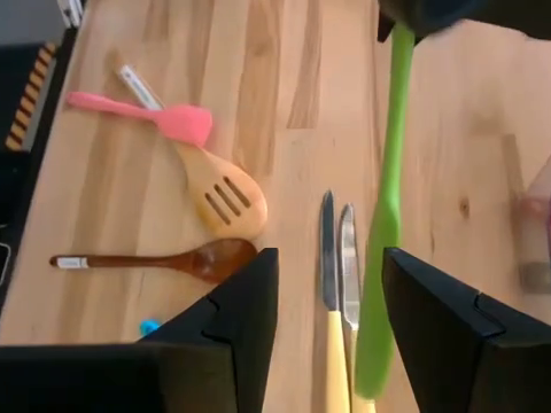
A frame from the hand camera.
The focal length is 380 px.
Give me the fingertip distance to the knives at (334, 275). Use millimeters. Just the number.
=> 212
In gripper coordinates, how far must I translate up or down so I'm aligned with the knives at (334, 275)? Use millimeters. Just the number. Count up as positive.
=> -112
